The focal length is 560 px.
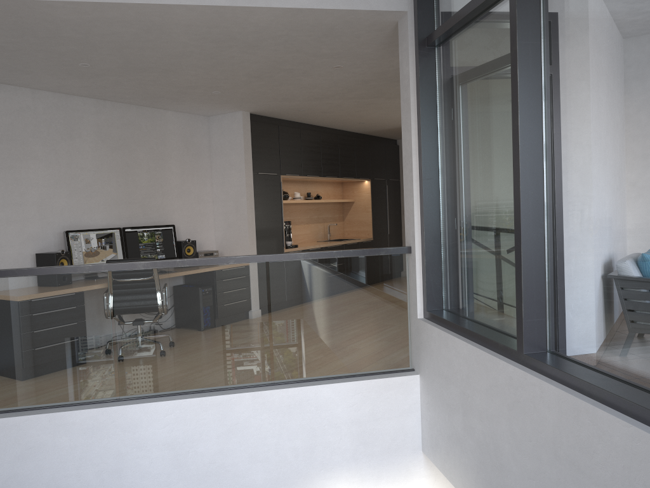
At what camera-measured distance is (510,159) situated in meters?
2.95

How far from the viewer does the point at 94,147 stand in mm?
6147

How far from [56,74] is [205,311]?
288cm

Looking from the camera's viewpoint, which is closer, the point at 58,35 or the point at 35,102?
the point at 58,35

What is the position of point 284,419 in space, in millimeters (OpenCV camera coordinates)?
(-271, 1175, 3783)

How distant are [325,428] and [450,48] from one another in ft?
8.64

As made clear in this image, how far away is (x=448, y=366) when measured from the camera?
136 inches

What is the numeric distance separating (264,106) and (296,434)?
4.42 metres

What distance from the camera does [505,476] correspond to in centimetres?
283

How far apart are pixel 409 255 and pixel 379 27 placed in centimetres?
168

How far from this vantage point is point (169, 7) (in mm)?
3557

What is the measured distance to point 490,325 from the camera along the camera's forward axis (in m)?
3.24

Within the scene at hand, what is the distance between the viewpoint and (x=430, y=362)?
3.75 m

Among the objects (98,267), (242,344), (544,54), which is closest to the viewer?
(544,54)

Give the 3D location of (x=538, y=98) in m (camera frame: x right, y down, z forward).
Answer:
(1.00, -0.68, 2.63)

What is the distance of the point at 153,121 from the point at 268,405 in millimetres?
4334

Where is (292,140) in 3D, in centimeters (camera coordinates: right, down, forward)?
(-47, -149, 814)

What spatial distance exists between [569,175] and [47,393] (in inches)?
129

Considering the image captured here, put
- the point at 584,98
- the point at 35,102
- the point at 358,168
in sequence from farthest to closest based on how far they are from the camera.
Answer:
the point at 358,168 > the point at 35,102 > the point at 584,98

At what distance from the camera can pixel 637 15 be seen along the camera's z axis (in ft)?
6.68

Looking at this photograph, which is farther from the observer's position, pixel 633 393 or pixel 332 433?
pixel 332 433

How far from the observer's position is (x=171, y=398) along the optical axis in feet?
12.1

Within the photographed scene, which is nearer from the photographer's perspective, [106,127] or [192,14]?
[192,14]
